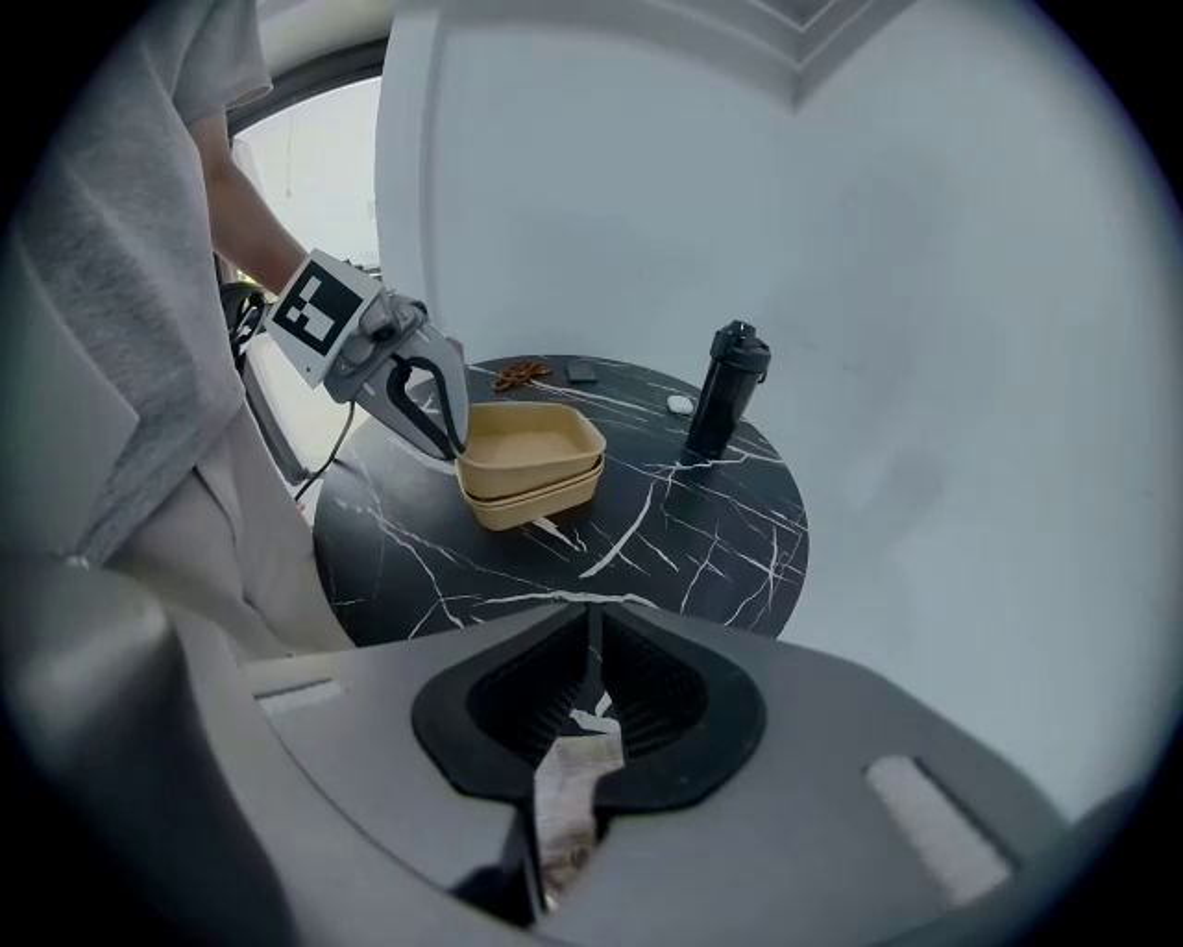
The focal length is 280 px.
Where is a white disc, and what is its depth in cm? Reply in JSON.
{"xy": [679, 404], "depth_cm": 55.7}
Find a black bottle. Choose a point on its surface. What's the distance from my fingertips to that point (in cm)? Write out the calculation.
Where the fingertips would meet: at (577, 599), depth ~ 10.7 cm
Black bottle: at (723, 389), depth ~ 38.6 cm
Forward = object depth - fingertip depth = 38.6 - 10.7 = 27.9 cm
Right of the fingertips ~ 19.9 cm
Down from the fingertips ~ -16.9 cm
Total distance = sqrt(forward**2 + right**2 + down**2) = sqrt(27.9**2 + 19.9**2 + (-16.9)**2) = 38.2 cm
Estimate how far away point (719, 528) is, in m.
0.338
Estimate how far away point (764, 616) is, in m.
0.248
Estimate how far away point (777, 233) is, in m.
0.558
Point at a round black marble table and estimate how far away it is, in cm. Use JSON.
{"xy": [712, 539], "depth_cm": 32.5}
